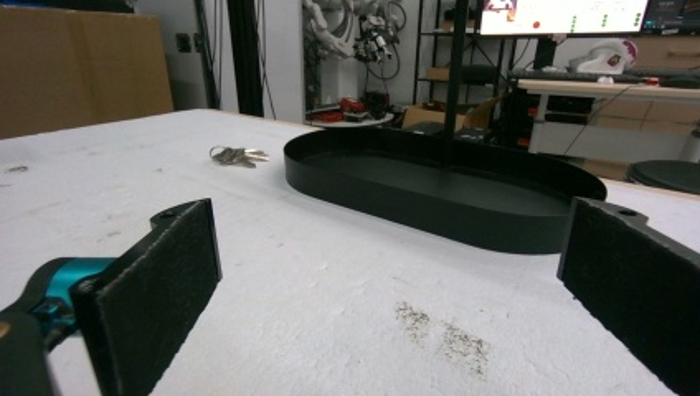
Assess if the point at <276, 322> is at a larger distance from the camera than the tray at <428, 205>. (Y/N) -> N
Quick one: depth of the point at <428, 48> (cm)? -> 338.4
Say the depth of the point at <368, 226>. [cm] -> 27.9
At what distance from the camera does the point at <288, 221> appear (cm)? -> 28.6
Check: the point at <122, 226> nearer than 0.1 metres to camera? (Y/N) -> N
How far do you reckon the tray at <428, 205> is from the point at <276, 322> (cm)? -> 13.5
